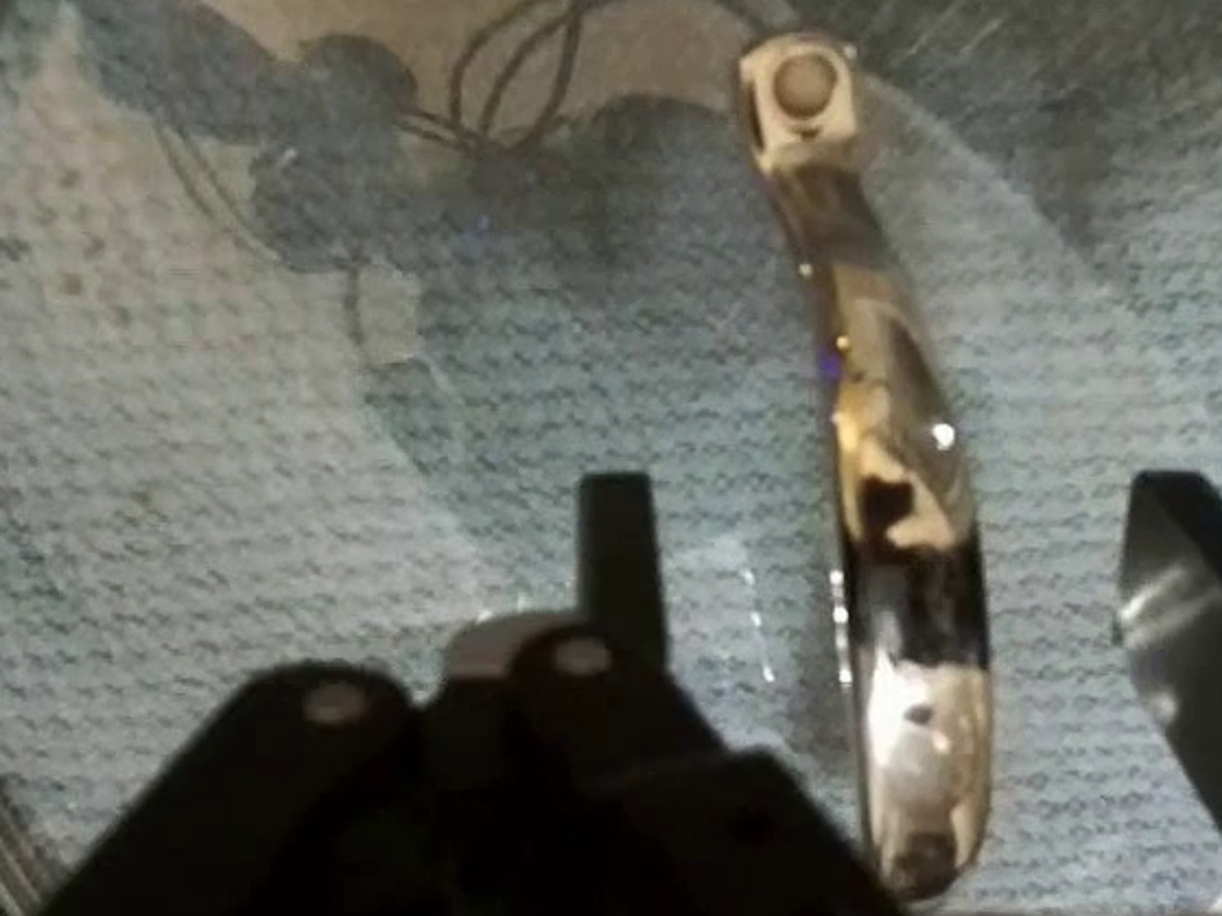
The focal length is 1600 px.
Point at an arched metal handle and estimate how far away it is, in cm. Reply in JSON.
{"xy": [925, 600], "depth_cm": 16.7}
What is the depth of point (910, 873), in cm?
17.6
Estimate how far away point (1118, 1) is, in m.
0.218
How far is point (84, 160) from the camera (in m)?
0.207
